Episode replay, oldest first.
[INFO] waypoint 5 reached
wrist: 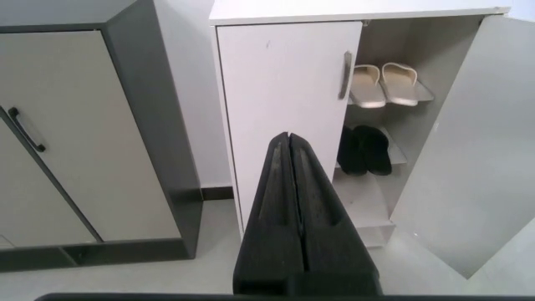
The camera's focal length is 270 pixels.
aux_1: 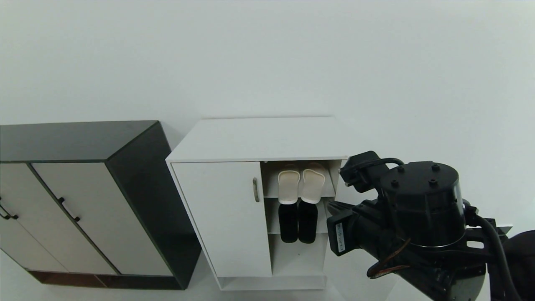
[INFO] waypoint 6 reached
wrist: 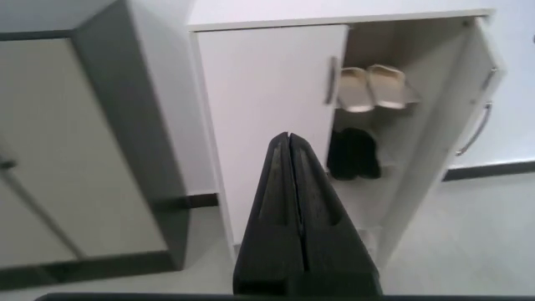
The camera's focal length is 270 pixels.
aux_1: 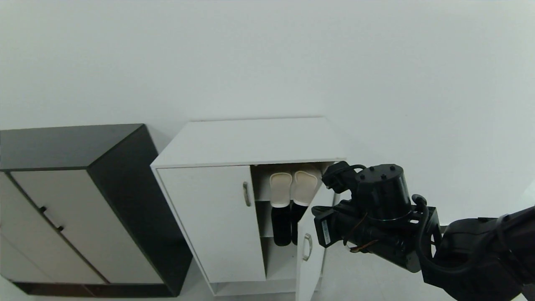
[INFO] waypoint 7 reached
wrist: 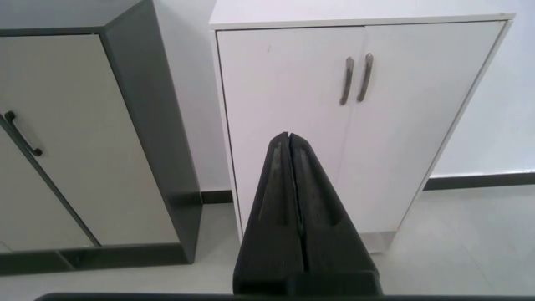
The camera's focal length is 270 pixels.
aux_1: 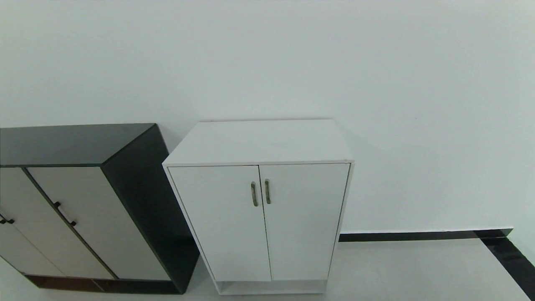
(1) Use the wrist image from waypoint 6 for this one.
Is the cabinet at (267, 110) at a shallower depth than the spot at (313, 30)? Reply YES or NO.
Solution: NO.
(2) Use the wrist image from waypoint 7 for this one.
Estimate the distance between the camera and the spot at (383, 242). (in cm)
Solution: 86.5 cm.
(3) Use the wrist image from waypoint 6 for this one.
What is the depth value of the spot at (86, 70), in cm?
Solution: 42.2 cm.
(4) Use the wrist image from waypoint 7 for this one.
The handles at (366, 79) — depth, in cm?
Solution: 47.6 cm.
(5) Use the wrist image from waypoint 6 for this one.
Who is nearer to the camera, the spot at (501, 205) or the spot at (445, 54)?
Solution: The spot at (445, 54).
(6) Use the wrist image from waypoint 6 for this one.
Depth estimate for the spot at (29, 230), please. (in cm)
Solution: 63.9 cm.
